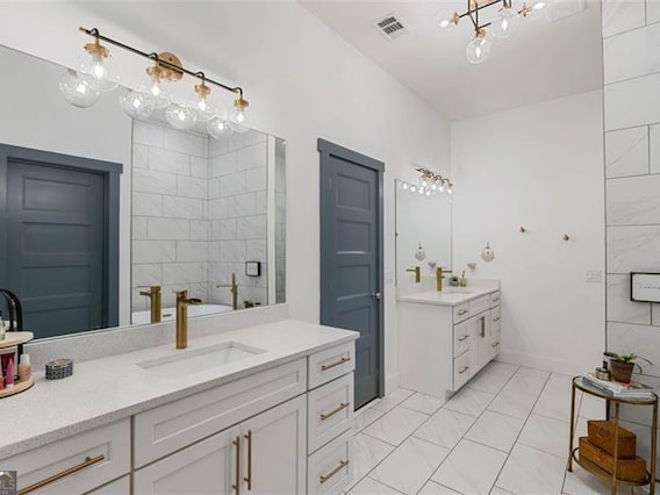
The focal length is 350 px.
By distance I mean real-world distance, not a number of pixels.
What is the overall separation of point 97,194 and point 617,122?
284 cm

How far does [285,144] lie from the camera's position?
7.64ft

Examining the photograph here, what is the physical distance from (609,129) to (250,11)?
2.26 meters

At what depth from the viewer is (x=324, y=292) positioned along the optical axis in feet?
8.54

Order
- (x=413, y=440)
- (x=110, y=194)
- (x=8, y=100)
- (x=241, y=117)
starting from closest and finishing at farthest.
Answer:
1. (x=8, y=100)
2. (x=110, y=194)
3. (x=241, y=117)
4. (x=413, y=440)

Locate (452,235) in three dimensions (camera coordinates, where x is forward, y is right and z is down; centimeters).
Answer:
(477, 162, -16)

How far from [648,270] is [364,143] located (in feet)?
6.89

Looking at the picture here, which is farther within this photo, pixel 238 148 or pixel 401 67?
pixel 401 67

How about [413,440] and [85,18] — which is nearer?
[85,18]

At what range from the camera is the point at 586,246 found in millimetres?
3940

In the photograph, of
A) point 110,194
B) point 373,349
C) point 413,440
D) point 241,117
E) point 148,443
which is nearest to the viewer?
point 148,443

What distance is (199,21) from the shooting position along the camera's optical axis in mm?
1841

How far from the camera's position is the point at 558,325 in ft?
13.5

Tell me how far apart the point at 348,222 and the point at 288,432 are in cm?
173

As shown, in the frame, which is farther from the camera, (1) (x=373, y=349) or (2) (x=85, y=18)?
(1) (x=373, y=349)

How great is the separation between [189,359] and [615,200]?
254cm

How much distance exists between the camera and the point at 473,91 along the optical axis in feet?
12.7

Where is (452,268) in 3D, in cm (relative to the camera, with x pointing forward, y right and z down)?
(473, 160, 28)

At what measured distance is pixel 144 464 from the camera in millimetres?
1048

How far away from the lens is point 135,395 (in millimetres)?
1071

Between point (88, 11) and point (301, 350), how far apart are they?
1714 millimetres

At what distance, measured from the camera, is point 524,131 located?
14.1ft

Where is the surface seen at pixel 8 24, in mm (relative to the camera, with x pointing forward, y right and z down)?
(1266, -1194, -826)
